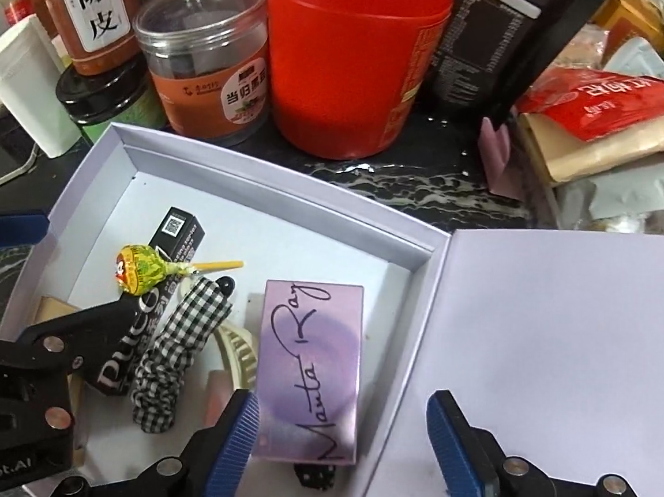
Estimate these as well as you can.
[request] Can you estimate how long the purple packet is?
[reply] 8.9 centimeters
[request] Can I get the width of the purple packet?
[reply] 5.0 centimeters
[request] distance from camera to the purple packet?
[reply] 16.4 centimeters
